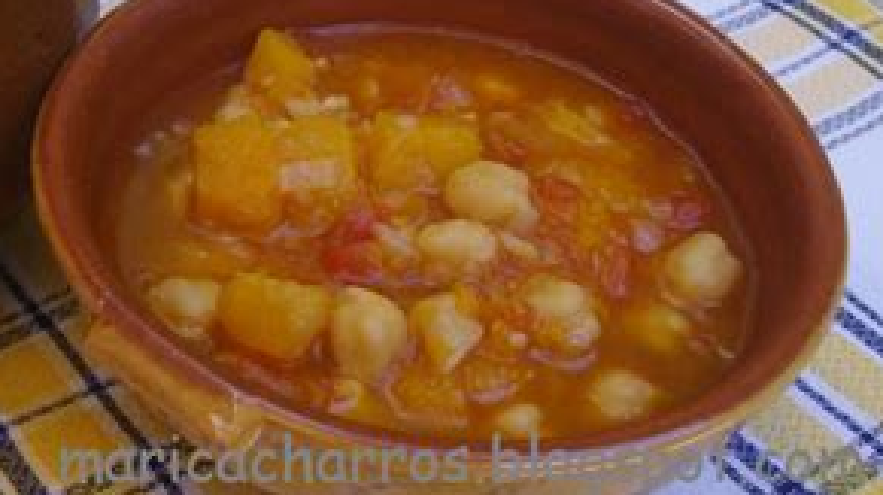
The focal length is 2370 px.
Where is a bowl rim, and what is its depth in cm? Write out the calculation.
Location: (356, 432)
Edges: (34, 153), (842, 280)
Size in pixels = sqrt((842 - 34)^2 + (280 - 153)^2) = 818 px
Real size: about 13.1 cm
Distance = focal length * real size / size in pixels = 2370 * 13.1 / 818 = 38.0 cm
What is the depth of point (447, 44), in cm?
46.8
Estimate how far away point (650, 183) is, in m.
0.436
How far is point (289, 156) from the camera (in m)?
0.422
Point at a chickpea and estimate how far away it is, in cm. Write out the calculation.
Location: (365, 332)
Edges: (359, 286), (365, 381)
Size in pixels = sqrt((365 - 359)^2 + (381 - 286)^2) = 95 px
Real size: about 1.6 cm
Distance = focal length * real size / size in pixels = 2370 * 1.6 / 95 = 39.9 cm
